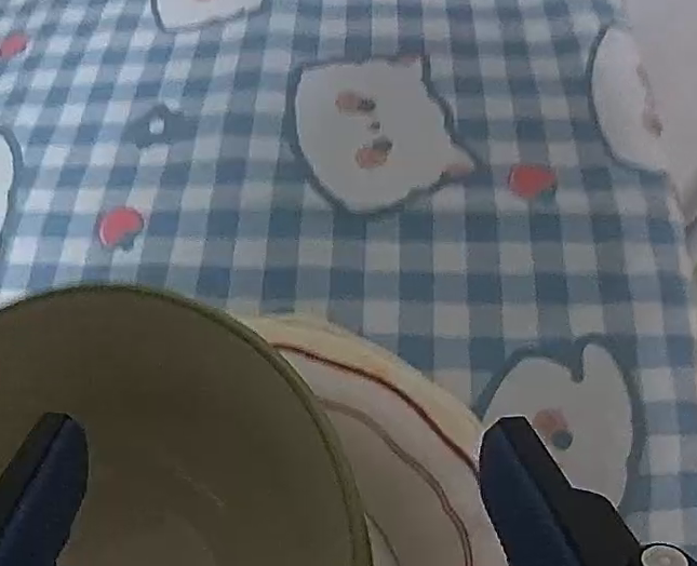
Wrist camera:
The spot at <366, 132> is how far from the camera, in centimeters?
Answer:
Close to 31.9cm.
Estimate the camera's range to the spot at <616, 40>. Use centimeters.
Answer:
I'd say 33.3cm.
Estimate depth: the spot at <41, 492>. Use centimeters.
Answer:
The camera is 9.2cm from the spot at <41, 492>.
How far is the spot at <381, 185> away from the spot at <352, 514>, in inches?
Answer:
They're about 8.4in apart.
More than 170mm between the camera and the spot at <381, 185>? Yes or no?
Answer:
Yes
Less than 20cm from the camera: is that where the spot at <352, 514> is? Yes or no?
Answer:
Yes
